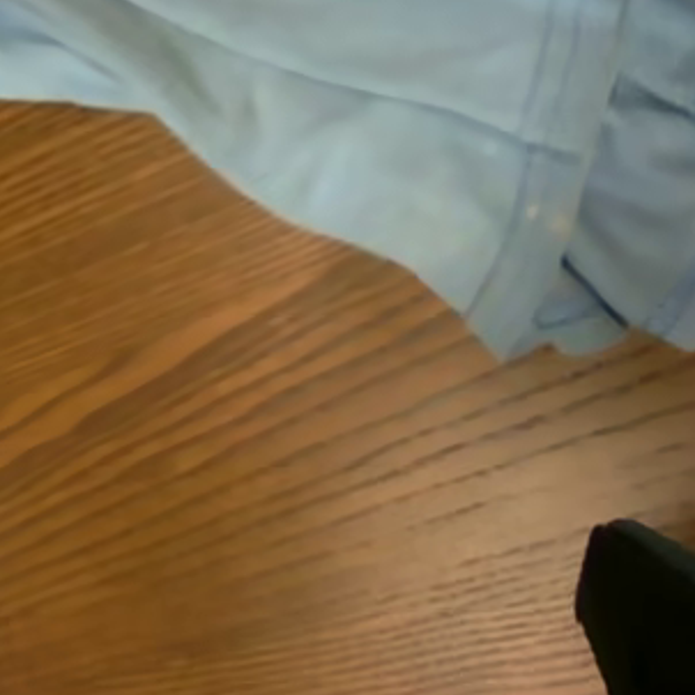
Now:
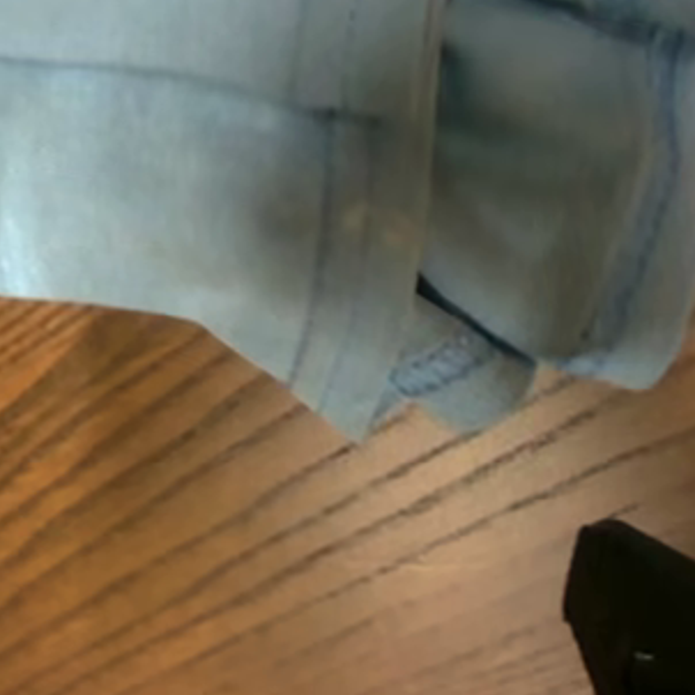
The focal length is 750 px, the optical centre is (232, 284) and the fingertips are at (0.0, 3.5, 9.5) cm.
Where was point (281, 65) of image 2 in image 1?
[514, 116]
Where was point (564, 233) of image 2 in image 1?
[656, 244]
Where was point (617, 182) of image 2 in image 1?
[694, 219]
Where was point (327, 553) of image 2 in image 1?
[459, 449]
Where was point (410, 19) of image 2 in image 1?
[592, 102]
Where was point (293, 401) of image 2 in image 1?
[463, 331]
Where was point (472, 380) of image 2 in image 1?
[586, 323]
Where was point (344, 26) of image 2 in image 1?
[553, 100]
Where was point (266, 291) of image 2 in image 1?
[468, 250]
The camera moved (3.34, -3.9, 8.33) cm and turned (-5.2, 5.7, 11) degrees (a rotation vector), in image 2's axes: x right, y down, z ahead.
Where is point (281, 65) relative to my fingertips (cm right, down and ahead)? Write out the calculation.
Same point in image 1: (514, 116)
Lens distortion: small
With the camera's turn undone = (514, 116) rotated by (5.2, -5.7, -11) degrees = (395, 5)
Shift in x = 395 - 281 = 114 px
Pixels from centre = 395 - 232 = 163 px
Depth = (focal length * move right - pixels from centre * move ahead) / shift = (750 * 3.34 - 163 * 8.33) / 114 = (2505 - 1357.79) / 114 = 1147.21 / 114 = 10.1 cm
Right of the camera = (x - centre x) * depth / focal length = (281 - 232) * 10.1 / 750 = 0.7 cm
Down from the camera = (y - centre y) * depth / focal length = (65 - 284) * 10.1 / 750 = -2.9 cm
From the fingertips = (right, down, depth) - fingertips = (0.7, -2.9, 10.1) - (0.0, 3.5, 9.5) = (0.7, -6.4, 0.6) cm
Between the fingers? no
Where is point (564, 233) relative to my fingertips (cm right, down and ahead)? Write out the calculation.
Same point in image 1: (656, 244)
Lens distortion: small
With the camera's turn undone = (656, 244) rotated by (5.2, -5.7, -11) degrees = (547, 108)
Shift in y = 108 - 233 = -125 px
Pixels from centre = 108 - 284 = -176 px
Depth = (focal length * move down - pixels from centre * move ahead) / shift = (750 * (-3.9) - (-176) * 8.33) / (-125) = (-2925 - (-1466.08)) / (-125) = -1458.92 / (-125) = 11.7 cm
Right of the camera = (x - centre x) * depth / focal length = (564 - 232) * 11.7 / 750 = 5.2 cm
Down from the camera = (y - centre y) * depth / focal length = (233 - 284) * 11.7 / 750 = -0.8 cm
From the fingertips = (right, down, depth) - fingertips = (5.2, -0.8, 11.7) - (0.0, 3.5, 9.5) = (5.2, -4.3, 2.2) cm
Between the fingers? no
